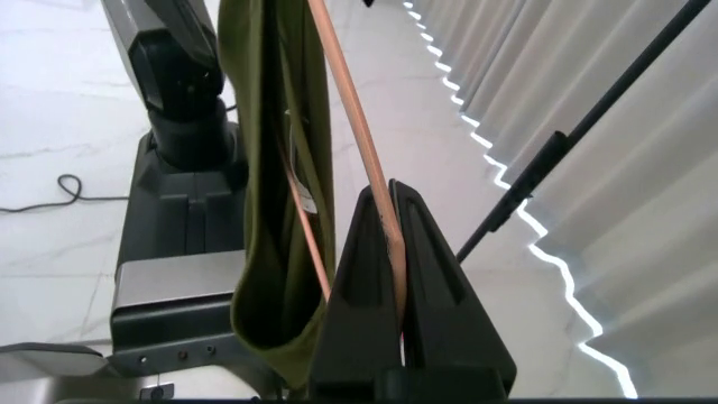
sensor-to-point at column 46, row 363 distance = 282 mm
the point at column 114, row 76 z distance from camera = 1499 mm
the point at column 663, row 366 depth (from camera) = 1116 mm
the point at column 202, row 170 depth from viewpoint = 446 mm
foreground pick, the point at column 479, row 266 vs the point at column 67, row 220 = the point at column 67, row 220
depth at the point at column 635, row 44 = 1199 mm
